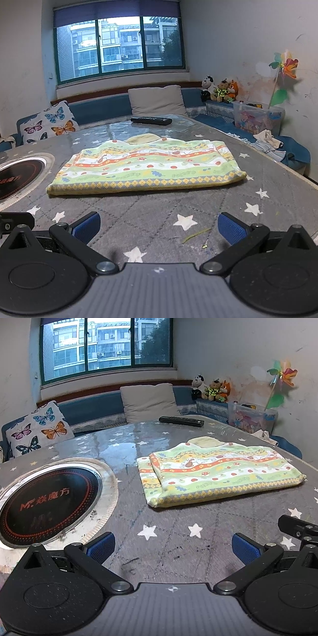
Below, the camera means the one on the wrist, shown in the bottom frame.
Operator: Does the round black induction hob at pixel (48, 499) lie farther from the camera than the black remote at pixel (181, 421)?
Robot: No
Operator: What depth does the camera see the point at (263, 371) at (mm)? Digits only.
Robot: 1281
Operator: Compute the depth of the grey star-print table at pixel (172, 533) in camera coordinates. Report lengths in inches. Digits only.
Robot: 8
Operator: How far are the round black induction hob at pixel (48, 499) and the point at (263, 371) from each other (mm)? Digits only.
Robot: 1870
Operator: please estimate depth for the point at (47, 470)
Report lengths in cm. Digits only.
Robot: 38
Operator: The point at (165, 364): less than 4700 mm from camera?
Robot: Yes
